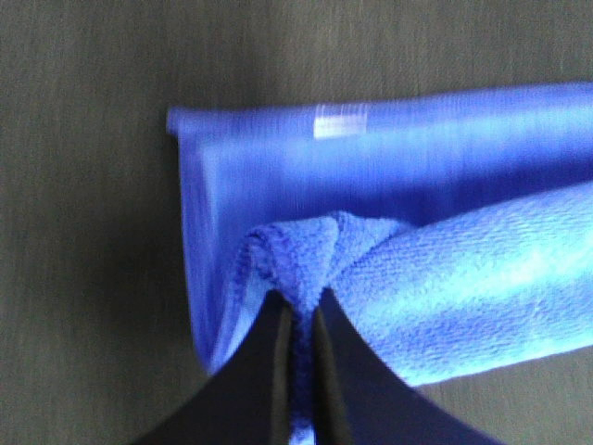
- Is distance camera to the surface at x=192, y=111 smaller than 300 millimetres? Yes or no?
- yes
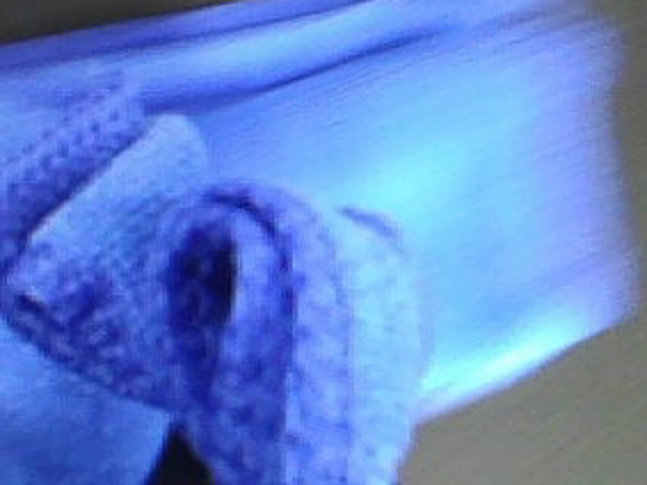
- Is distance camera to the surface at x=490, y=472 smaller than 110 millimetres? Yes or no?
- no
